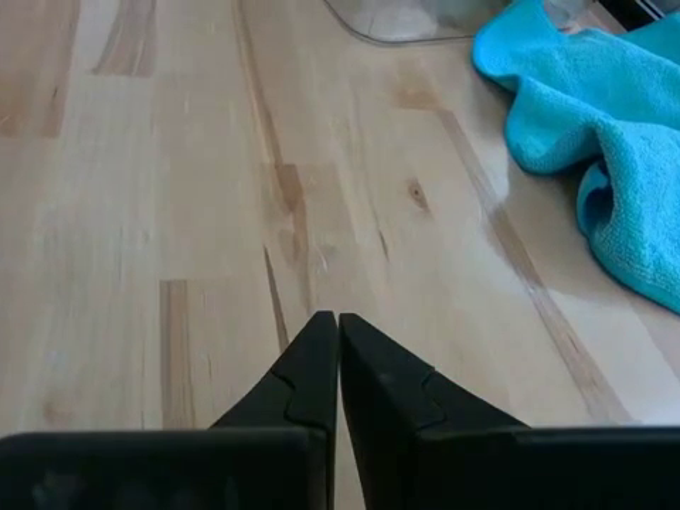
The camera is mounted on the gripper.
From where this photo was taken, how far away is the point at (361, 207)?
about 0.225 m
Estimate how far the point at (7, 152) lies from the point at (173, 489) in the physical scene.
about 0.214 m
Given the point at (173, 489) and the point at (635, 214), return the one closer to the camera.
the point at (173, 489)
Tell me the distance between the camera and the point at (7, 152).
about 0.190 m
More than 0.1 m between the camera and the point at (564, 412)?
yes
Estimate how far from the lens the point at (347, 259) is.
about 0.205 m
Give me the depth of the point at (466, 230).
about 0.235 m
